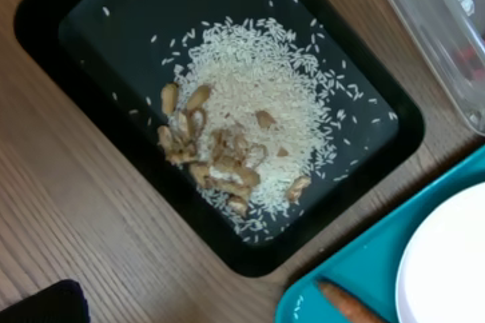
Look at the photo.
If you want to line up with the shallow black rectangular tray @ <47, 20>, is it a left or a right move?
left
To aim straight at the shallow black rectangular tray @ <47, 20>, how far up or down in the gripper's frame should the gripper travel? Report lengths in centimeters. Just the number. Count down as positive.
-1.6
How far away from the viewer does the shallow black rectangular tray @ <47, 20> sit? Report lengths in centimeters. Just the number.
33.6
